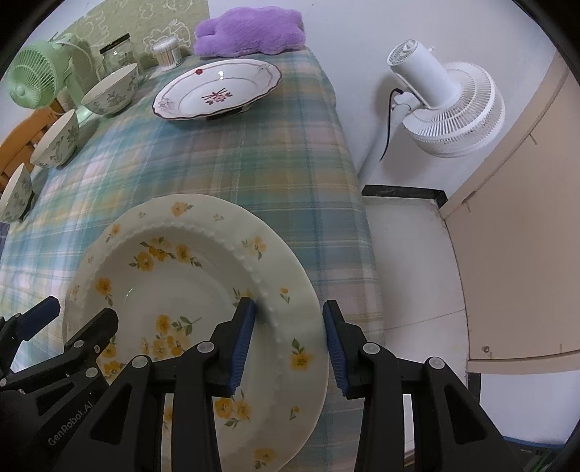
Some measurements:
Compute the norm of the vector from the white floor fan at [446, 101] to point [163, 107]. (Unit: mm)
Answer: I get 513 millimeters.
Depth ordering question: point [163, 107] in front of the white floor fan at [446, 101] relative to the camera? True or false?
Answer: true
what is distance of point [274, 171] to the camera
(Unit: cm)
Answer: I'd estimate 20.2 centimeters.
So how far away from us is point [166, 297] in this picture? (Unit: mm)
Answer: 139 millimeters.
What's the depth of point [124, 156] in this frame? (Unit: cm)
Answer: I'd say 21.8 centimeters.
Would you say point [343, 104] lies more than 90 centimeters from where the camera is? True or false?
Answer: false
